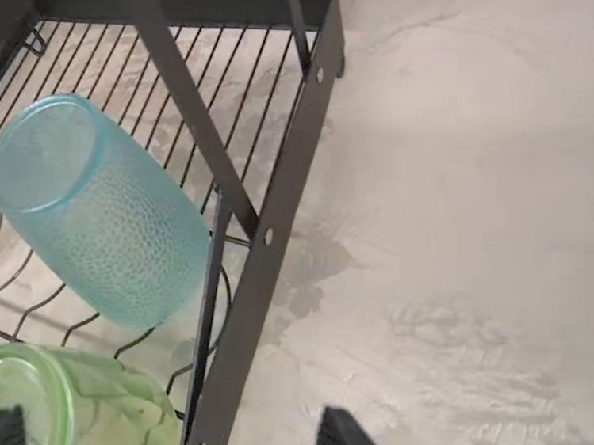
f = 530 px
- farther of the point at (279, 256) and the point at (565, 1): the point at (565, 1)
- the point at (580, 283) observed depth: 29.8 centimetres
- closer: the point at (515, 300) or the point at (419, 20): the point at (515, 300)
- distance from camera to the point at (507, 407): 28.1 centimetres
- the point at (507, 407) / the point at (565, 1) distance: 23.2 centimetres
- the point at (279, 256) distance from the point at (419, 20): 19.0 centimetres
